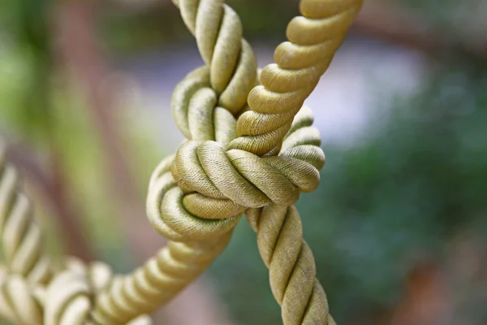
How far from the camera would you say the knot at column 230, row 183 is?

292 millimetres

